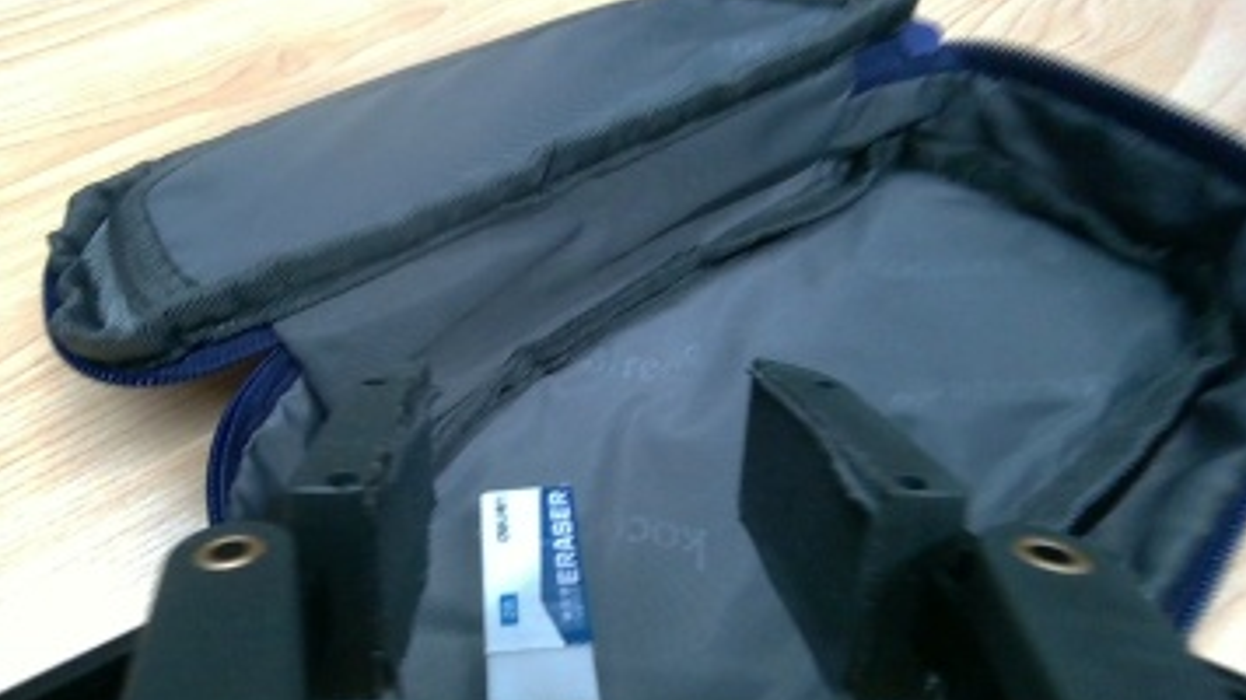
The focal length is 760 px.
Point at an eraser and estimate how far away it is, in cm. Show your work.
Position in the image: (537, 624)
Edge pixels: (483, 616), (585, 611)
Apparent size = √((585 − 483)² + (616 − 611)²) = 102 px
Physical size ≈ 1.7 cm
Distance from the camera = focal length × physical size ÷ apparent size = 760 × 1.7 ÷ 102 = 12.7 cm
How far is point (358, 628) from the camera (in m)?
0.075
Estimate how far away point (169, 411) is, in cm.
17.3
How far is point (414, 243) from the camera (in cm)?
14.7
